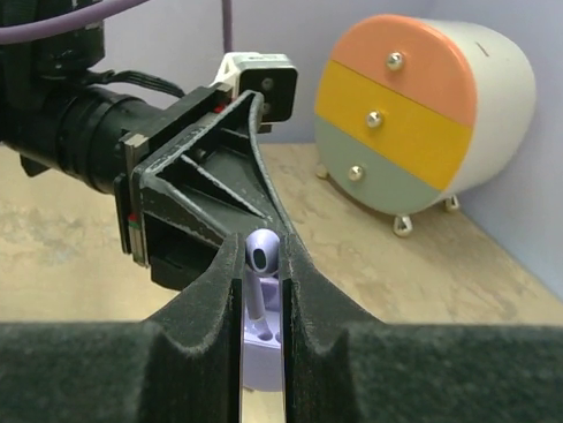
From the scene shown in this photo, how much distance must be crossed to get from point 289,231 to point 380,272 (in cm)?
36.0

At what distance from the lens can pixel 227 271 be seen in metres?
0.108

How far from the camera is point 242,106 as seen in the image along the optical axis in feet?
0.815

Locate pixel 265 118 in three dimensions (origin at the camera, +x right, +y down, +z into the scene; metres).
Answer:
(-0.011, -0.064, 0.308)

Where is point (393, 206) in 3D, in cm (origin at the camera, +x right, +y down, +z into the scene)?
(14.1, -0.6, 57.9)

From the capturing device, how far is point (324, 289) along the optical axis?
9.7 cm

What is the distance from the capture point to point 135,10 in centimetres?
58.9

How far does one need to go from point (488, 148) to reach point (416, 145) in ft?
0.290

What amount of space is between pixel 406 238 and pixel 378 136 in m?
0.142

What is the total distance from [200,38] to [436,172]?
0.379 metres

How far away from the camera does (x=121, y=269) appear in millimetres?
457

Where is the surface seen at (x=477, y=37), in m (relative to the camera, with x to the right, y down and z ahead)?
(0.232, -0.206, 0.532)

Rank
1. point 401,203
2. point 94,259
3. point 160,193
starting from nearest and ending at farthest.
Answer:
point 160,193
point 94,259
point 401,203

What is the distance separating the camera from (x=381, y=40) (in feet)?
1.745

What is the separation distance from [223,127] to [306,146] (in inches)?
21.29

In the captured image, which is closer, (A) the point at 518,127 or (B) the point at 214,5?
(A) the point at 518,127

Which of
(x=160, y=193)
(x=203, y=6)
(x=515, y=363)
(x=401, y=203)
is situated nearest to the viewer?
(x=515, y=363)

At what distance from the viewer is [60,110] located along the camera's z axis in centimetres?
24.1

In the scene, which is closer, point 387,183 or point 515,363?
point 515,363

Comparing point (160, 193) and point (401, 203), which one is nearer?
point (160, 193)

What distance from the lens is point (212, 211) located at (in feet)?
0.665

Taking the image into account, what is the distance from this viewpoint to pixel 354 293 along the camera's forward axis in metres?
0.498

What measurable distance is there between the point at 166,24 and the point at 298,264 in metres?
0.594
